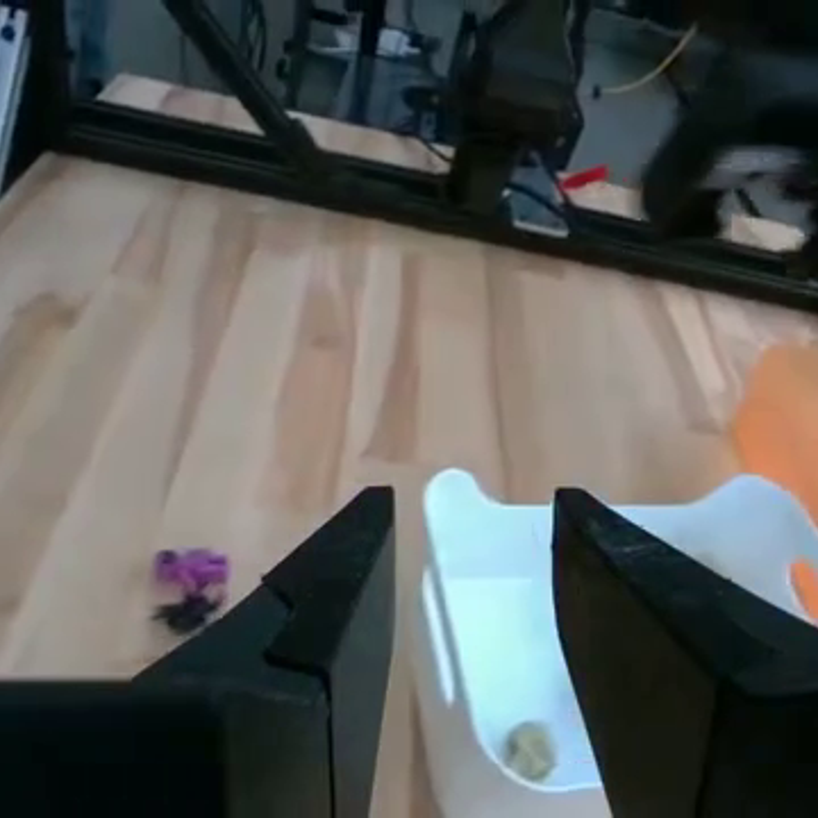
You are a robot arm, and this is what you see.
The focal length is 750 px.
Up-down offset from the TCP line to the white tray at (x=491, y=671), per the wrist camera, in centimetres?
18.1 cm down in the wrist view.

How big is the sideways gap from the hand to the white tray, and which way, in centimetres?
2.3 cm to the right, approximately.

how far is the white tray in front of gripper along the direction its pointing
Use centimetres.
It's 18.4 cm.

